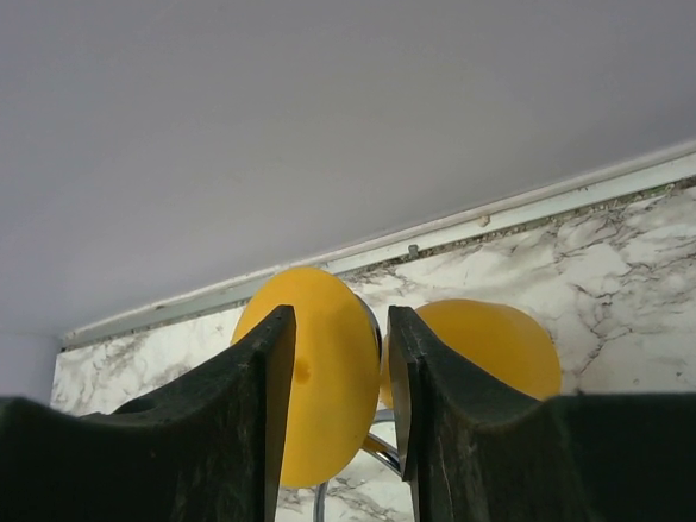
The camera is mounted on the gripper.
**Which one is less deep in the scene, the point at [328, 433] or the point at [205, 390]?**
point at [205, 390]

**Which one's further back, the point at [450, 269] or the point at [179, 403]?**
point at [450, 269]

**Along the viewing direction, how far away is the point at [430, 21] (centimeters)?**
22.8

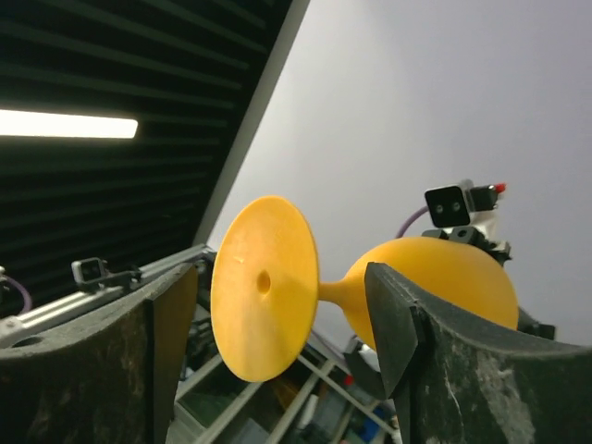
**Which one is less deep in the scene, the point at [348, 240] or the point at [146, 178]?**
point at [348, 240]

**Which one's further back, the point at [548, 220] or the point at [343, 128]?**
point at [343, 128]

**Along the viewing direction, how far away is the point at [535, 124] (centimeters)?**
67.1

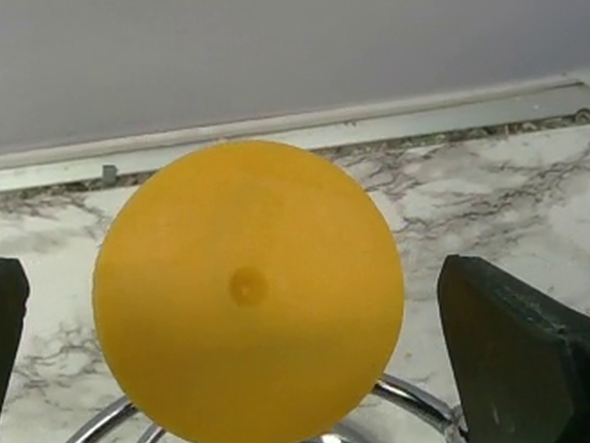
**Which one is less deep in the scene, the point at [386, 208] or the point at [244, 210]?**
point at [244, 210]

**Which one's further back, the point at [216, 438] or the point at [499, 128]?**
point at [499, 128]

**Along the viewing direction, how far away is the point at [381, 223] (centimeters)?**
17.3

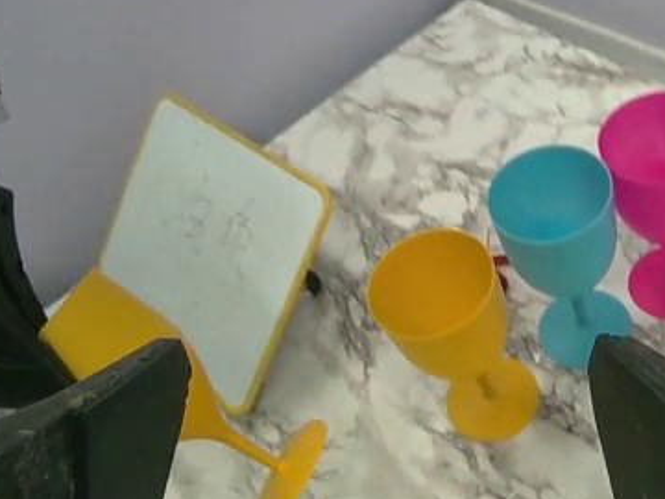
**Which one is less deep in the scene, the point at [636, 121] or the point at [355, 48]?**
point at [636, 121]

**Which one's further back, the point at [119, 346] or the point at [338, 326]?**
point at [338, 326]

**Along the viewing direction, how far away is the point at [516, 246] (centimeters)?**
44.5

